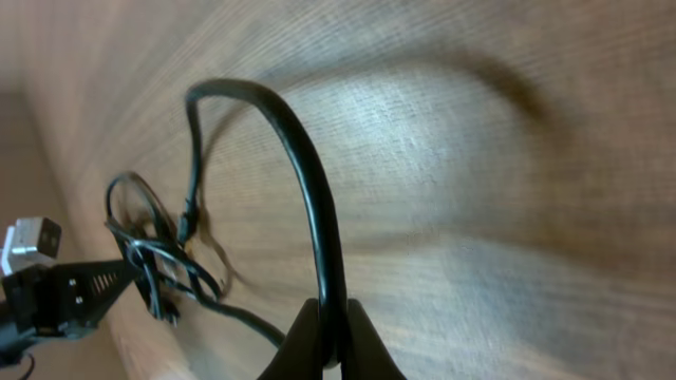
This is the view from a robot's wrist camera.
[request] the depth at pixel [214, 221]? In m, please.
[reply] 0.209 metres
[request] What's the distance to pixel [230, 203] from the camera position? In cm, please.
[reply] 18.9 centimetres
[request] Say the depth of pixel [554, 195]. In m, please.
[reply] 0.077 metres
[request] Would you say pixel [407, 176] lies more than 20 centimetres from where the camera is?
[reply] nope
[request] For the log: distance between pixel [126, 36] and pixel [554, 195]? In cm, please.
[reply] 25.5 centimetres
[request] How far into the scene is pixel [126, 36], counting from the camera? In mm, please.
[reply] 220 millimetres
